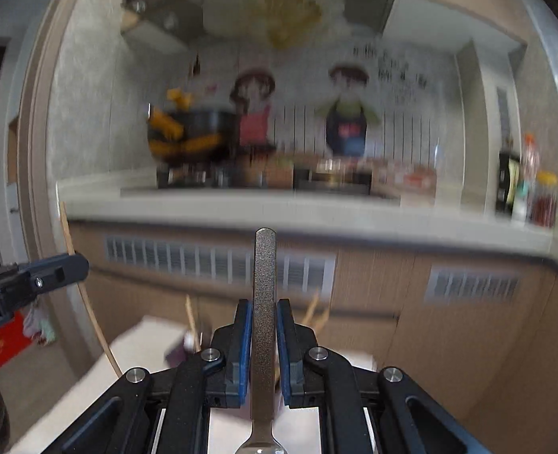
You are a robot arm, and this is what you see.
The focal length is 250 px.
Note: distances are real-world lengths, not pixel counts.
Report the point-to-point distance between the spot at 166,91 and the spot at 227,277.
103.3 cm
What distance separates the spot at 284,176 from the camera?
99.4 cm
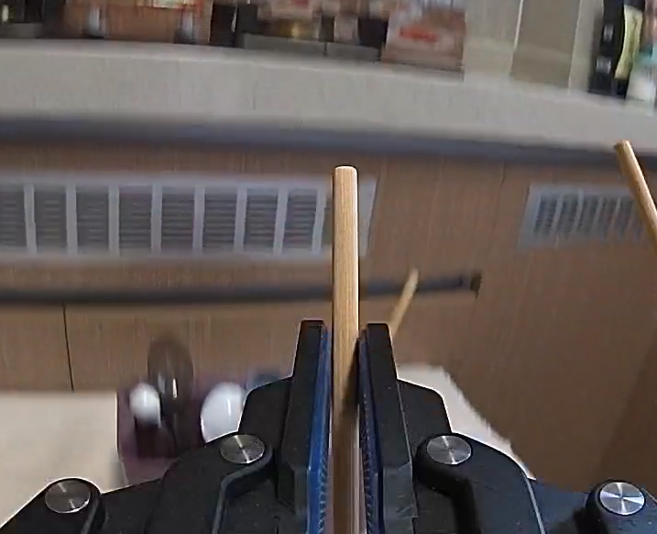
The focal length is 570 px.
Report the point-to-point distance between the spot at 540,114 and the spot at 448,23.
64.0 cm
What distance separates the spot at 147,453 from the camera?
37.5 cm
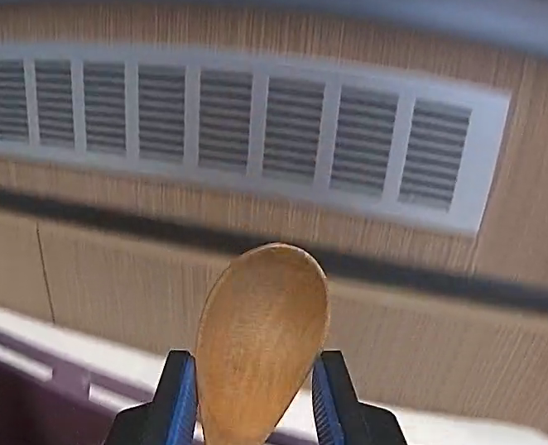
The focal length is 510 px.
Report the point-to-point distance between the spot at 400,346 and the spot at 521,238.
10.2 cm
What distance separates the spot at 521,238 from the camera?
25.9 cm
